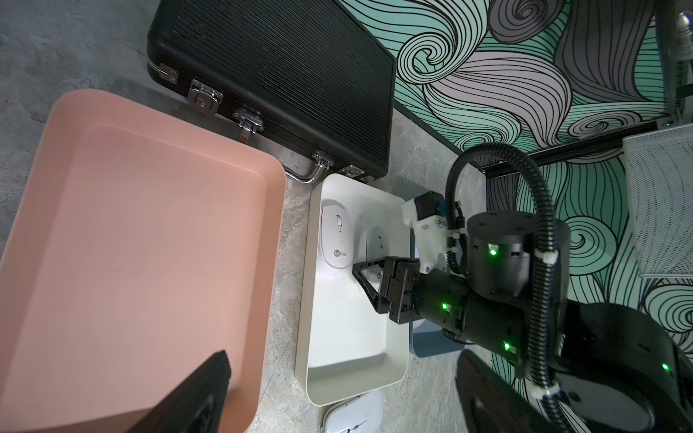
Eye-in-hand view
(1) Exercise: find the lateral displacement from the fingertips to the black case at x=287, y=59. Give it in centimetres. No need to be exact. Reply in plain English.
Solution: The off-center distance of the black case at x=287, y=59 from the gripper centerline is 6 cm to the left.
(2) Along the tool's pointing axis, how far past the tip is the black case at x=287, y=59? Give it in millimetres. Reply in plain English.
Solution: Looking down the gripper's axis, the fingertips are behind the black case at x=287, y=59 by 264 mm.
